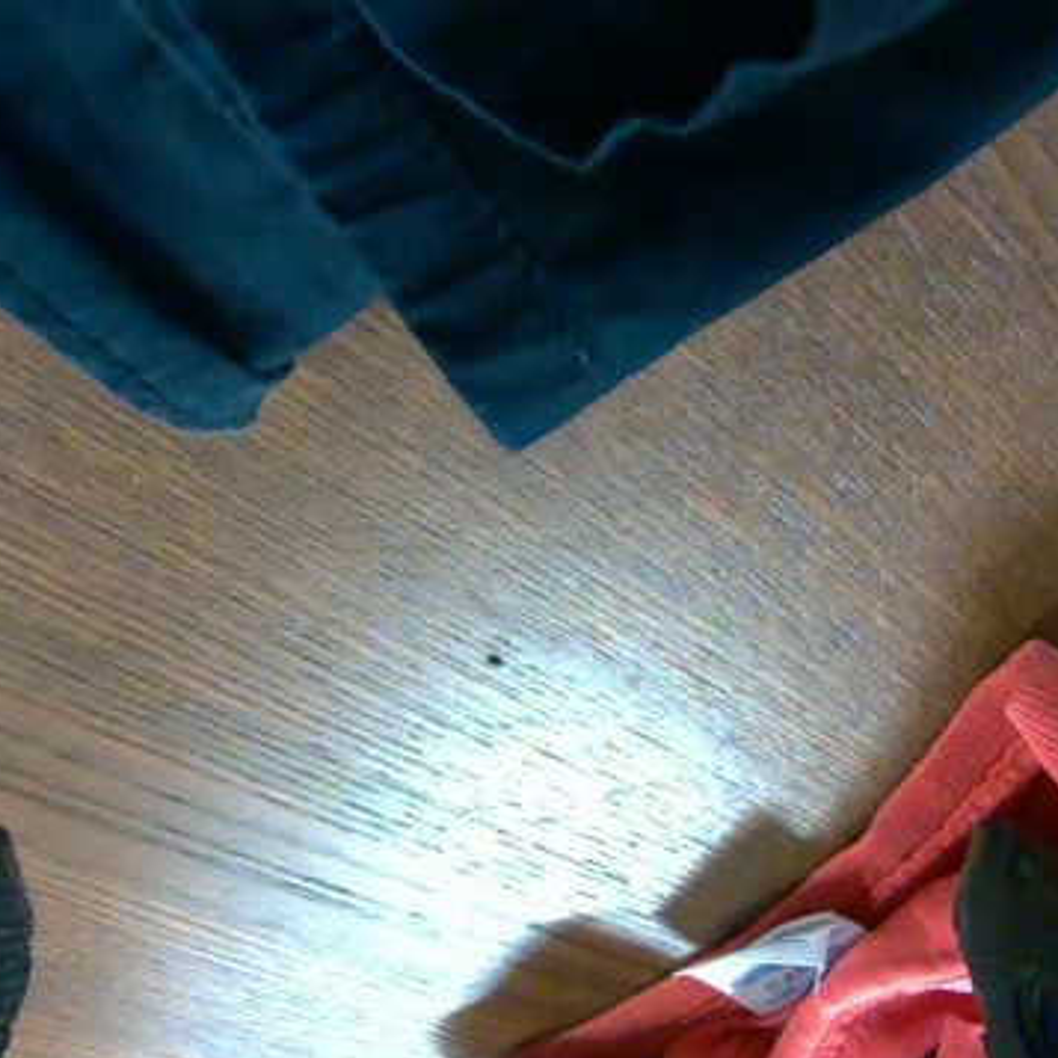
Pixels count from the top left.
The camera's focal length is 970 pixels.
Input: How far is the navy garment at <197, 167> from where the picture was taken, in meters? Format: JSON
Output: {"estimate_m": 0.090}
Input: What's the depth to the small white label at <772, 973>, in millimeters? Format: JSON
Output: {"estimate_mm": 203}
